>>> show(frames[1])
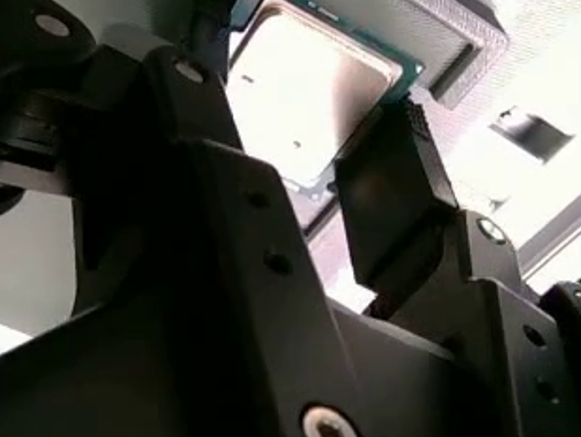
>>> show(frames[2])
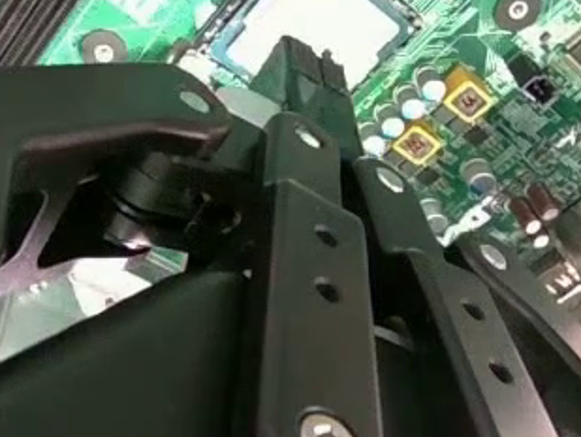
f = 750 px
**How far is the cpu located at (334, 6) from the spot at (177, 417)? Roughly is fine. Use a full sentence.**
The Euclidean distance from the cpu located at (334, 6) to the spot at (177, 417) measures 13 cm.

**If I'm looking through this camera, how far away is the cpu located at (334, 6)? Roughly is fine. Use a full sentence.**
In this image, the depth of the cpu located at (334, 6) is roughly 18 cm.

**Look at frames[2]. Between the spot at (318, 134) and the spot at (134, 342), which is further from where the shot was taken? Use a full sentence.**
Of the spot at (134, 342) and the spot at (318, 134), the camera is farther from the spot at (318, 134).

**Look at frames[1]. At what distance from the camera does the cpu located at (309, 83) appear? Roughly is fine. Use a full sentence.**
The distance between the lens and the cpu located at (309, 83) is 14 cm.

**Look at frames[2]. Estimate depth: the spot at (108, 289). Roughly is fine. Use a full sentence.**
The spot at (108, 289) appears at a camera distance of 21 cm.

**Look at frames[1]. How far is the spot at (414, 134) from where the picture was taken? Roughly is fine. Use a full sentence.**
The camera depth at the spot at (414, 134) is 14 cm.

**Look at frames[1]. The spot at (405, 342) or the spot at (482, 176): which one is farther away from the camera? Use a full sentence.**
Looking at the spot at (405, 342) and the spot at (482, 176), the one further back is the spot at (482, 176).

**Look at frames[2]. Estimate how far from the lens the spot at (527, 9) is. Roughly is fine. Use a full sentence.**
The depth of the spot at (527, 9) is 19 cm.

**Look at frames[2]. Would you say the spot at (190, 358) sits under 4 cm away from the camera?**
nope

